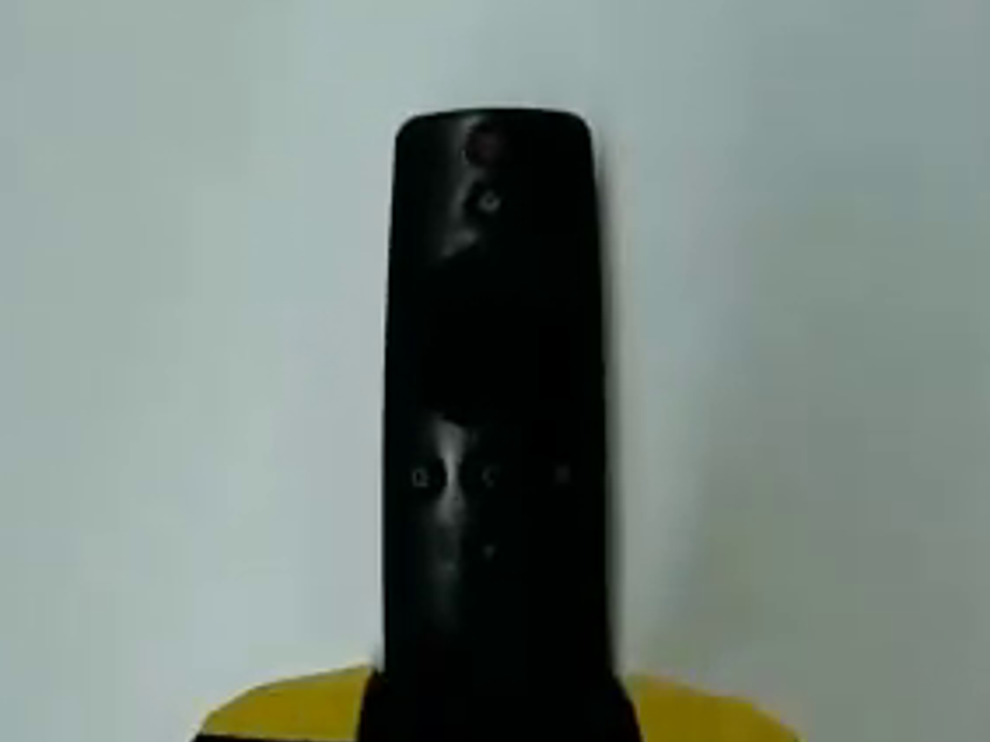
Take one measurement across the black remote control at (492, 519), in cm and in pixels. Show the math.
Physical span ≈ 3.5 cm
Endpoints: (386, 519), (603, 519)
Span in pixels = 603 − 386 = 217 px
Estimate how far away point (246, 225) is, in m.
0.15
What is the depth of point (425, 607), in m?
0.11
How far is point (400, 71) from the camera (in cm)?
15.3
